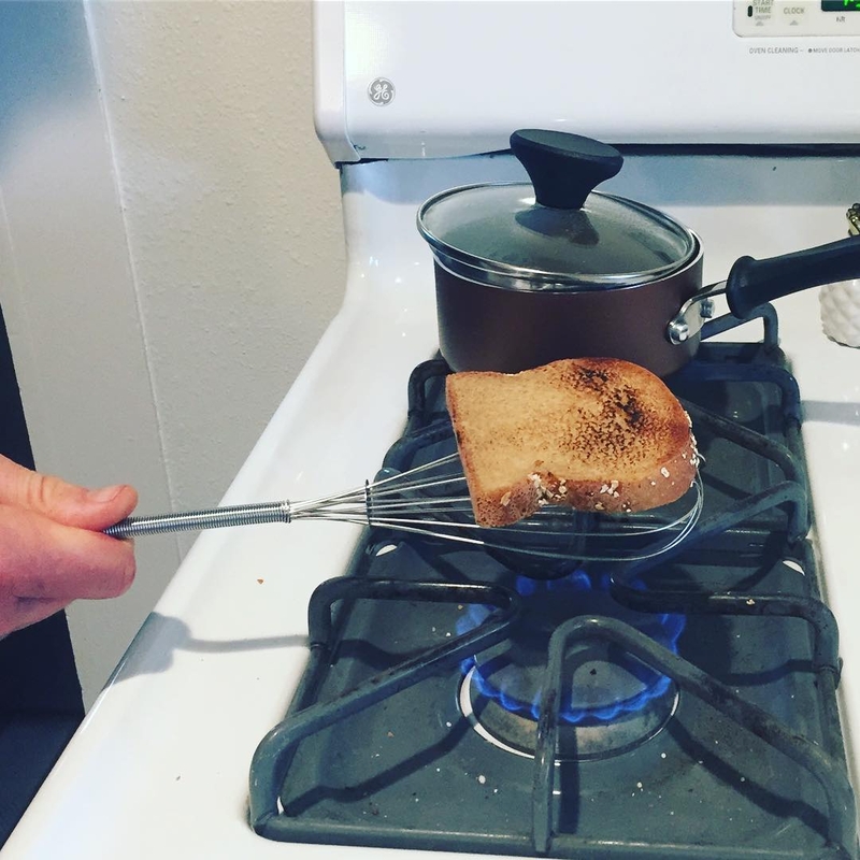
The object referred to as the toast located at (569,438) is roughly 110 mm long.
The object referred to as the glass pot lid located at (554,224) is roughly 147 mm long.
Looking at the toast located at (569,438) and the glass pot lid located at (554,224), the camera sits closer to the toast.
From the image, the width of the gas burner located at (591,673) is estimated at 86 mm.
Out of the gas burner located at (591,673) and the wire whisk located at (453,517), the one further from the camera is the wire whisk.
